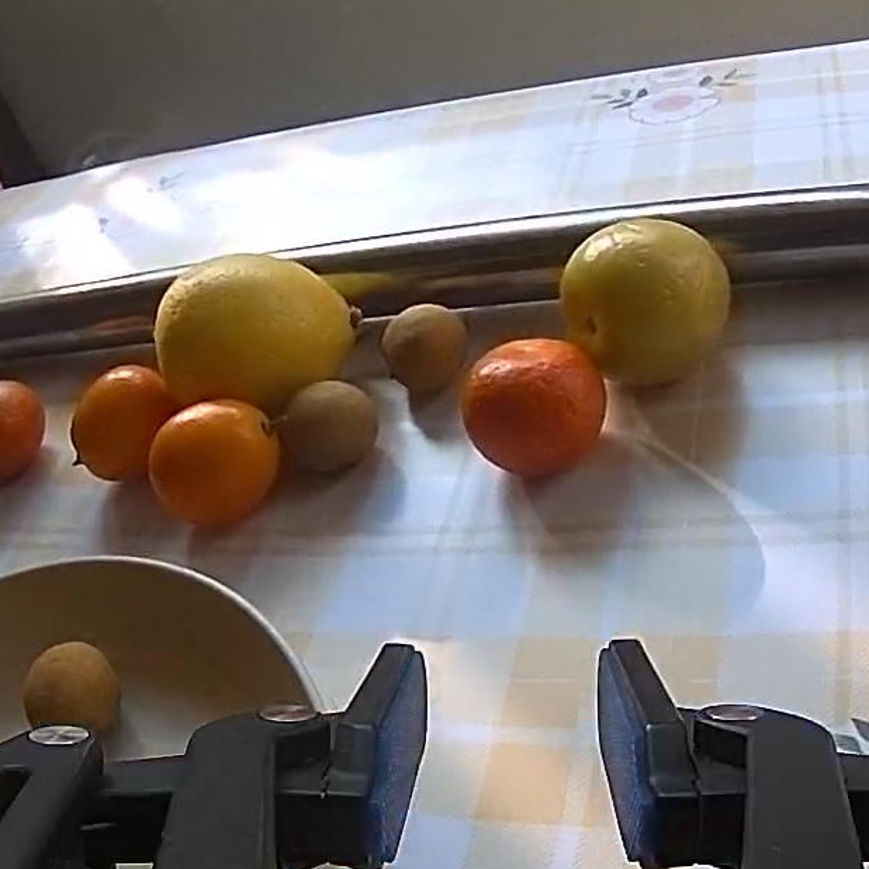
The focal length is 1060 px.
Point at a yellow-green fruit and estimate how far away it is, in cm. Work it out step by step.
Pixel: (644, 284)
Edge pixels: (561, 301), (729, 301)
Size in pixels = 729 - 561 = 168 px
Physical size ≈ 4.6 cm
Depth = focal length * physical size / size in pixels = 1060 * 4.6 / 168 = 29.0 cm
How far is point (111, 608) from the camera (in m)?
0.267
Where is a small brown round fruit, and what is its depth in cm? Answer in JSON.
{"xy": [66, 684], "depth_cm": 24.6}
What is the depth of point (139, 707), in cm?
26.0
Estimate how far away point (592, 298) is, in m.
0.287
